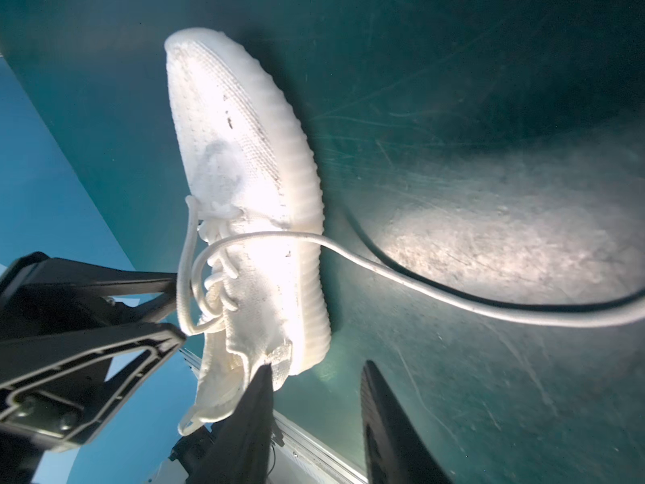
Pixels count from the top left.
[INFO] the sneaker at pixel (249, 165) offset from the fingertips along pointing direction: 8.5 cm
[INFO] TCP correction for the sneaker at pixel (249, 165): Left 3.3 cm, up 4.6 cm
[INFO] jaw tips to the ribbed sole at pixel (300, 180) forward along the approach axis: 8.4 cm
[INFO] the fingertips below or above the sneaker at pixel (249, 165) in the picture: Below
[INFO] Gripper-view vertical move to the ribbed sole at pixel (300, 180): Up
